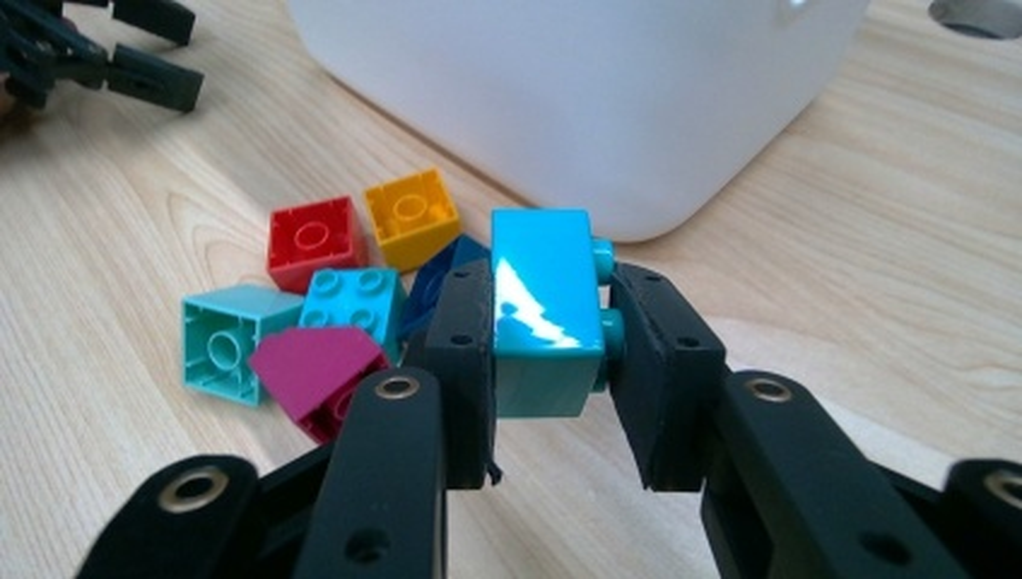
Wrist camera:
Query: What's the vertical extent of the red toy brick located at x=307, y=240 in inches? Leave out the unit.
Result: 0.9
